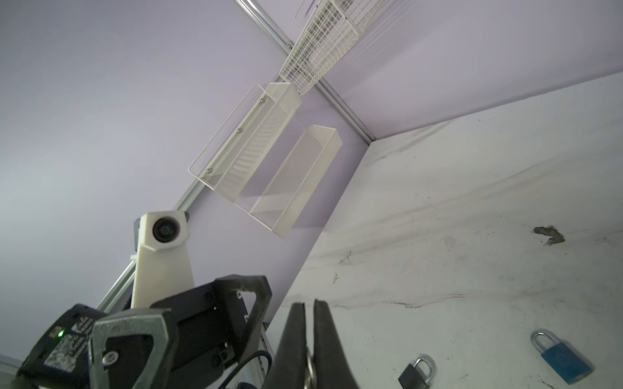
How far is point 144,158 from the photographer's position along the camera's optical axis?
1.868 feet

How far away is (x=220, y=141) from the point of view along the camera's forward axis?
2.086 feet

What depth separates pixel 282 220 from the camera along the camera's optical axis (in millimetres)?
566

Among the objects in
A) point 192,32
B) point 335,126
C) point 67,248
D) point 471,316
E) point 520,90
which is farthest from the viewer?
point 335,126

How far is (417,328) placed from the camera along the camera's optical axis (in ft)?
1.124

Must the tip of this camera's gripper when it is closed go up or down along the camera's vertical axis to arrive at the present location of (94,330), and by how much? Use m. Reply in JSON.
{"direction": "down", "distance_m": 0.034}

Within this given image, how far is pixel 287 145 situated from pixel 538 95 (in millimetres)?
590

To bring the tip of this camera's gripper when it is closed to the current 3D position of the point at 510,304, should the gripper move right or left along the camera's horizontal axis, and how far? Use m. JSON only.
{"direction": "right", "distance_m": 0.259}

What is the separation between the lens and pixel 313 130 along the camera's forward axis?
27.41 inches

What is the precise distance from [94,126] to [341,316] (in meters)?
0.718

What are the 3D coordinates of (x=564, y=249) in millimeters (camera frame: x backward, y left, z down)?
(-268, -316, 71)

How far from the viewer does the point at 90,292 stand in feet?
1.724

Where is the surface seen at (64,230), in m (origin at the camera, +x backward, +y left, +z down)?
(-0.508, 0.568, 0.092)

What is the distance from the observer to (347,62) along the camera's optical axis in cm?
65.2

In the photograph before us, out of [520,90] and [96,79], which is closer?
[520,90]

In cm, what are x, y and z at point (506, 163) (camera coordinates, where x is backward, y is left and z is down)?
(-38.4, -35.1, -4.1)

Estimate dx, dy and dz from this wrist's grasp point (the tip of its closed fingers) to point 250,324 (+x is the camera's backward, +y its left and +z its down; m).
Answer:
(-0.071, 0.042, 0.046)

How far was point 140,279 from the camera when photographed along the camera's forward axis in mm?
182

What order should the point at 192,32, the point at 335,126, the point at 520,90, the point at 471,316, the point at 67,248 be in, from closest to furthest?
the point at 471,316 < the point at 520,90 < the point at 67,248 < the point at 192,32 < the point at 335,126

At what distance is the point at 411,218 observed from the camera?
1.563 ft

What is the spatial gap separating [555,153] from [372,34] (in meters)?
0.431

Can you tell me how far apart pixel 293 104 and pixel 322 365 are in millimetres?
604

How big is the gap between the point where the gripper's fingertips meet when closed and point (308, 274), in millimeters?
590

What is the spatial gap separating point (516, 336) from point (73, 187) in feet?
2.809

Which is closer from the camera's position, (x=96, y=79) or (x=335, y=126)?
(x=96, y=79)

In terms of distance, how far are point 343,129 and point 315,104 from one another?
5.47 inches

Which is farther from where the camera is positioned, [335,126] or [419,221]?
[335,126]
